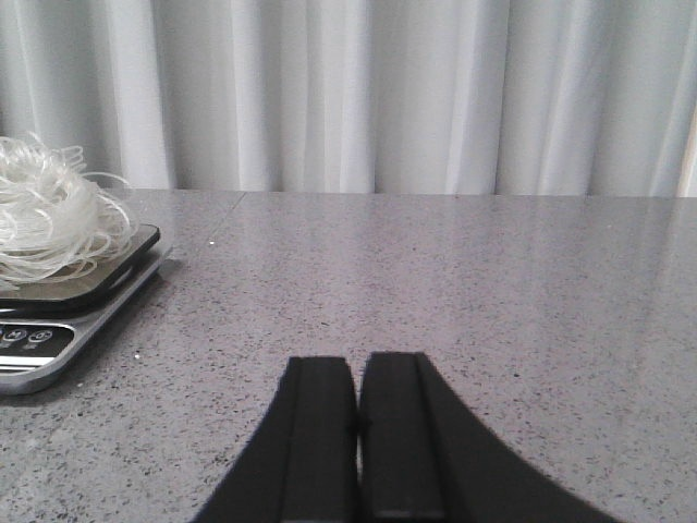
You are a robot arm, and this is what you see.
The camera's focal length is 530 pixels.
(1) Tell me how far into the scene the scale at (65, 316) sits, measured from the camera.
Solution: 0.333 m
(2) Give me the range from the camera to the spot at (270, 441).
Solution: 0.080 m
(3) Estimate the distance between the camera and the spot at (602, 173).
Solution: 0.732 m
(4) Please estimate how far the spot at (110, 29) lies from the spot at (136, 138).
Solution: 0.135 m
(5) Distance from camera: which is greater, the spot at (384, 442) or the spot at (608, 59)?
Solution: the spot at (608, 59)
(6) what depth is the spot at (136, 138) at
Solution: 0.717 m
